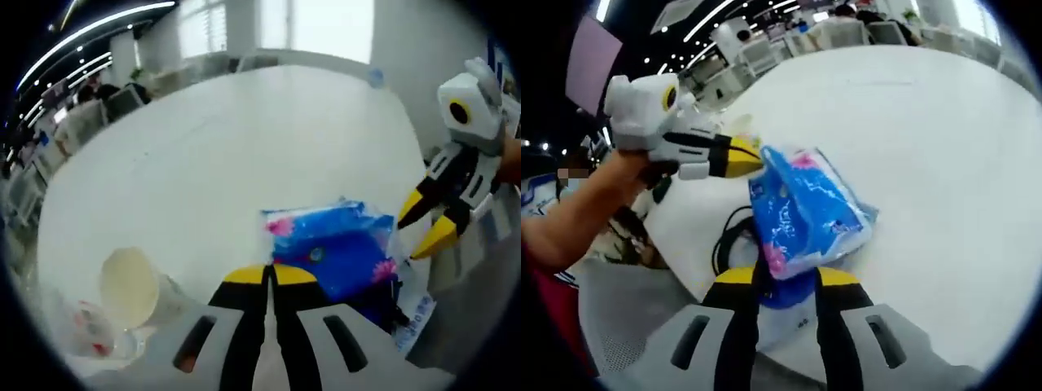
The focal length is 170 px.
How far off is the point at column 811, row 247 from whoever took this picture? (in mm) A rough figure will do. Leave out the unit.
134
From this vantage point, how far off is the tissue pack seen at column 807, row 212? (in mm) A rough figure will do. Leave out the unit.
149
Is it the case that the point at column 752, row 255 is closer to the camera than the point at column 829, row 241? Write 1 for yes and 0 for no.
0
